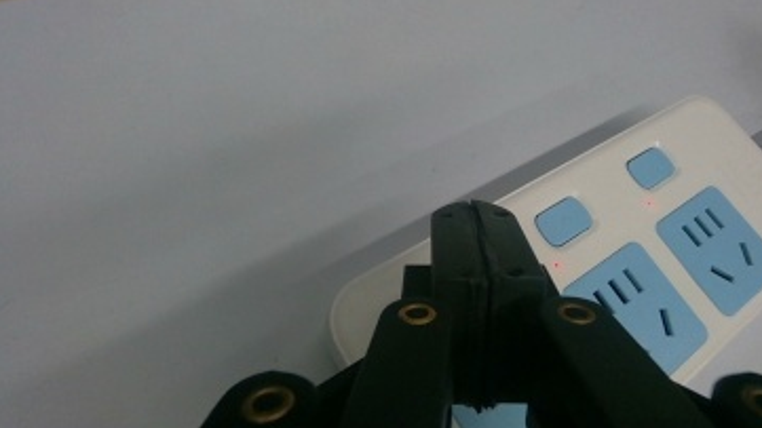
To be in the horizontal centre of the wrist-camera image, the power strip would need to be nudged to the left.
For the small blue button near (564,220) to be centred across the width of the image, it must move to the left.
